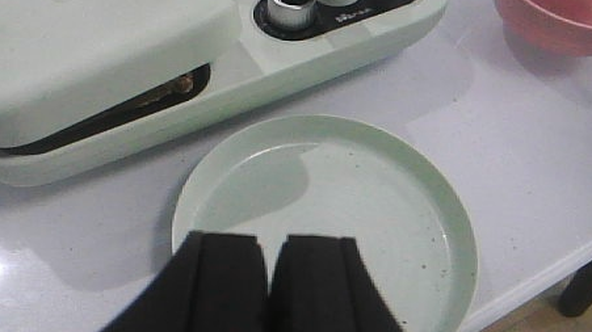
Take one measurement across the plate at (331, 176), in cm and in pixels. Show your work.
Actual size ≈ 18.3 cm
Edges: (204, 157), (476, 275)
Apparent size = sqrt((476 - 204)^2 + (275 - 157)^2) = 296 px
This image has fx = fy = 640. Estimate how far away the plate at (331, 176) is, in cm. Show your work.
Depth = focal length * actual size / apparent size = 640 * 18.3 / 296 = 39.6 cm
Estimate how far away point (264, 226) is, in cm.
41.0
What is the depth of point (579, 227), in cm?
43.4
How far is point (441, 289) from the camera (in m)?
0.391
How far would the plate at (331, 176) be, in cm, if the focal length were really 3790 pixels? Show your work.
Depth = focal length * actual size / apparent size = 3790 * 18.3 / 296 = 234.3 cm
